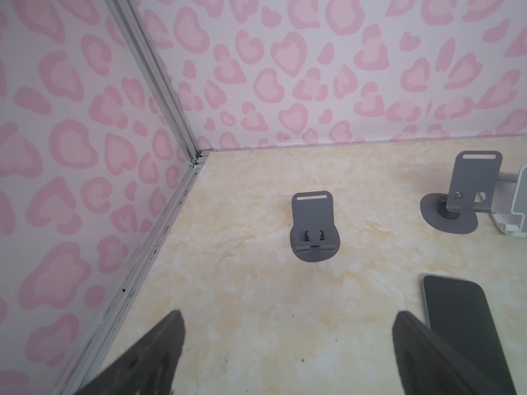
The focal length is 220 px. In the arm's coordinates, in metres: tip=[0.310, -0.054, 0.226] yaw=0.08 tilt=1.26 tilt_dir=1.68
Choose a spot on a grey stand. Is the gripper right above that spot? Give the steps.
Grey stand: at (314, 237)
Spot straight below the gripper: (308, 392)
Gap right in the picture ≈ 0.020 m
Gap up in the picture ≈ 0.159 m
Picture right, in the arm's axes = (cos(yaw), sin(yaw)) = (cos(0.08), sin(0.08)) = (0.997, 0.080)
Picture up, in the arm's axes = (-sin(yaw), cos(yaw)) = (-0.080, 0.997)
Move = gap right * picture right + gap up * picture up = 0.020 * (0.997, 0.080) + 0.159 * (-0.080, 0.997) = (0.007, 0.160) m
Goal = tip + move = (0.310, -0.054) + (0.007, 0.160) = (0.317, 0.106) m
Distance to move = sqrt(0.007^2 + 0.160^2) = 0.160 m
Lined up (within 0.02 m)? 0.160 >= 0.02, so no
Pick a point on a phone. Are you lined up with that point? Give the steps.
Phone: at (459, 320)
Spot straight below the gripper: (308, 392)
Gap right in the picture ≈ 0.187 m
Gap up in the picture ≈ 0.061 m
Picture right, in the arm's axes = (cos(yaw), sin(yaw)) = (cos(0.08), sin(0.08)) = (0.997, 0.080)
Picture up, in the arm's axes = (-sin(yaw), cos(yaw)) = (-0.080, 0.997)
Move = gap right * picture right + gap up * picture up = 0.187 * (0.997, 0.080) + 0.061 * (-0.080, 0.997) = (0.182, 0.076) m
Goal = tip + move = (0.310, -0.054) + (0.182, 0.076) = (0.492, 0.022) m
Distance to move = sqrt(0.182^2 + 0.076^2) = 0.197 m
Lined up (within 0.02 m)? 0.197 >= 0.02, so no
